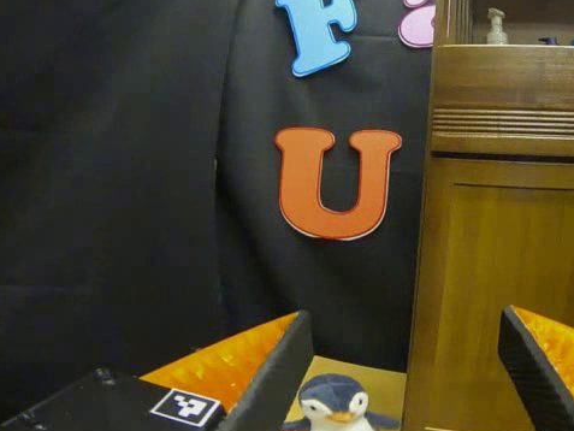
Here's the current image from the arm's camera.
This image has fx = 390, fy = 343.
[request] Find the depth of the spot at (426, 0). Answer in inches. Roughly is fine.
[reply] 31
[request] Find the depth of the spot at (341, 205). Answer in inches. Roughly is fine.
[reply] 35
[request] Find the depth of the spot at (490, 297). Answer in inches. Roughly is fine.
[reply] 15
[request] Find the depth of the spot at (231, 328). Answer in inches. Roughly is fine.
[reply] 40
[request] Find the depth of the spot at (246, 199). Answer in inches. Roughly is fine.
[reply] 36
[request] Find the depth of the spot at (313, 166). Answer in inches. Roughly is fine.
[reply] 35
